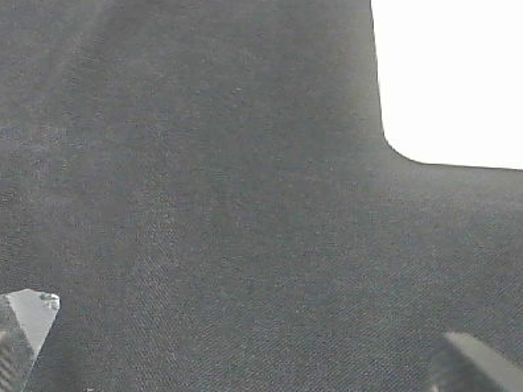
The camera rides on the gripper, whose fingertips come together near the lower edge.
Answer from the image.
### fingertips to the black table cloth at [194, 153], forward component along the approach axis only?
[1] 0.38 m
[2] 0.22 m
1

